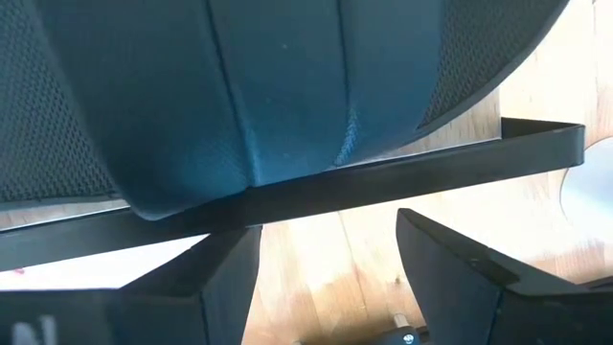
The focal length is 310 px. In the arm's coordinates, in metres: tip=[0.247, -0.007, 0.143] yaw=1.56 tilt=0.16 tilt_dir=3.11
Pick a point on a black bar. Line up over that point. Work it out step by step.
Black bar: at (384, 177)
Spot straight below the gripper: (317, 156)
Error right in the image ≈ 0.013 m
Error up in the image ≈ 0.019 m, ignoring height (the point only appears below the landing spot because of the viewpoint)
Image right, in the arm's axes = (cos(yaw), sin(yaw)) = (cos(1.56), sin(1.56)) = (0.011, 1.000)
Image up, in the arm's axes = (-sin(yaw), cos(yaw)) = (-1.000, 0.011)
Move = error right × image right + error up × image up = 0.013 × (0.011, 1.000) + 0.019 × (-1.000, 0.011) = (-0.019, 0.013) m
New position = tip + move = (0.247, -0.007) + (-0.019, 0.013) = (0.228, 0.006) m
Length of the move = √((-0.019)² + 0.013²) = 0.023 m
Lined up already (within 0.02 m)? 0.023 ≥ 0.02, so no
